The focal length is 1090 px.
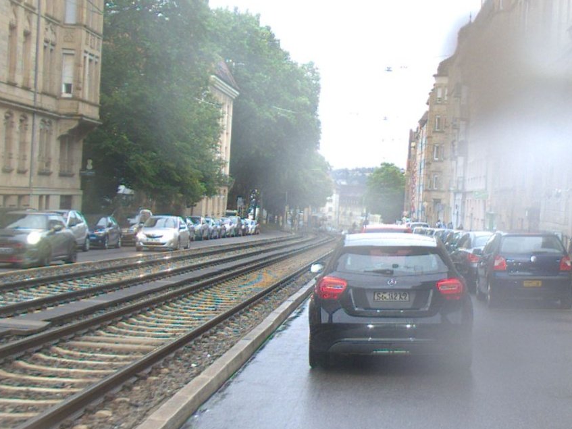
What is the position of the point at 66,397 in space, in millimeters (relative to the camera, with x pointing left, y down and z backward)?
(1926, 1547, -9935)

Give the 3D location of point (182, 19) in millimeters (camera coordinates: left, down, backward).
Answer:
(6449, -11619, -69810)

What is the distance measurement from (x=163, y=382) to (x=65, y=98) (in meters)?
46.9

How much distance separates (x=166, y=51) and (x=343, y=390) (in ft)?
189

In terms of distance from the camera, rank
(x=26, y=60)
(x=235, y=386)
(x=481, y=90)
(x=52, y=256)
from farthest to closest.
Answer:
(x=481, y=90), (x=26, y=60), (x=52, y=256), (x=235, y=386)

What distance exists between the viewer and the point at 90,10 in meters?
57.0

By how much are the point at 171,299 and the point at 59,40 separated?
37305 mm

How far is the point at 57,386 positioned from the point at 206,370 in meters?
1.46

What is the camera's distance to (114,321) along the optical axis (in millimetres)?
16099

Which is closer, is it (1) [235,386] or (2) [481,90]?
(1) [235,386]

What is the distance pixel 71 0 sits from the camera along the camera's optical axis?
56.1 meters

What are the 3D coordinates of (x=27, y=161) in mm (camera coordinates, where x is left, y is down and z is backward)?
(11717, -2316, -51579)

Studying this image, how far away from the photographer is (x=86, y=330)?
14913 millimetres

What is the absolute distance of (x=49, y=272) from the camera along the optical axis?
25620 millimetres

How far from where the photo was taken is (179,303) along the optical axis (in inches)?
812

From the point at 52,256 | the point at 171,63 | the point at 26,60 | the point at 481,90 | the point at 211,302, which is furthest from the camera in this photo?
the point at 481,90

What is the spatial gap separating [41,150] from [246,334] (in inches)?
1599

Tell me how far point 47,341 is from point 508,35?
171 ft

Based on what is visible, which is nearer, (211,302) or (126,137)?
(211,302)

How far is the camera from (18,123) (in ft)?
164

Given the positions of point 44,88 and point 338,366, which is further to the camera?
point 44,88

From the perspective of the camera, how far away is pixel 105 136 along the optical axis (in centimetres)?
6122

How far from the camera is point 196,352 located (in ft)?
42.3
